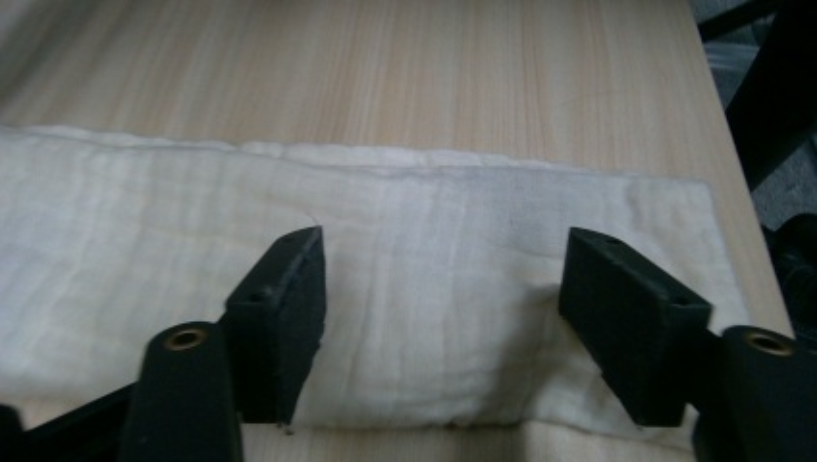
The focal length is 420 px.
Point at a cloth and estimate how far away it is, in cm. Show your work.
Pixel: (143, 220)
Opposite edges: (361, 426), (378, 149)
Apparent size = √((378 − 361)² + (426 − 149)²) = 278 px
True size ≈ 8.7 cm
Distance = focal length × true size / apparent size = 420 × 8.7 / 278 = 13.1 cm
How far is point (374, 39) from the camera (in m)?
0.17
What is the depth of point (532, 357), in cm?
11.7
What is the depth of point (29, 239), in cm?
12.6
